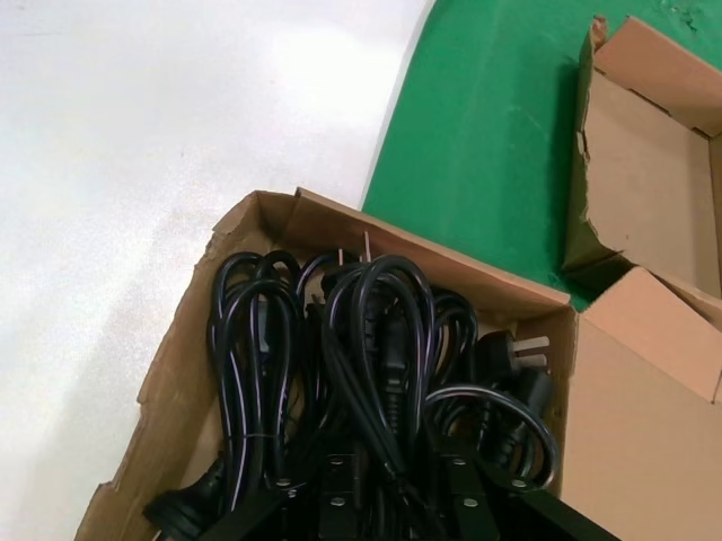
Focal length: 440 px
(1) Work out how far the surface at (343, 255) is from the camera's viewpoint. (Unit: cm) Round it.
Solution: 27 centimeters
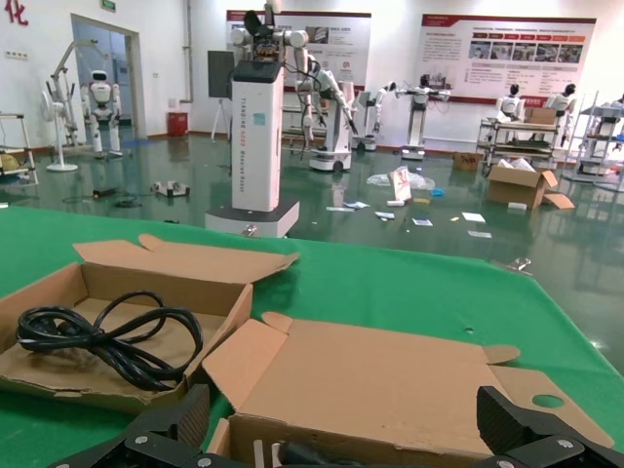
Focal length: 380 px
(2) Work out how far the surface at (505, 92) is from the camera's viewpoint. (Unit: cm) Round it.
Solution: 614 centimeters
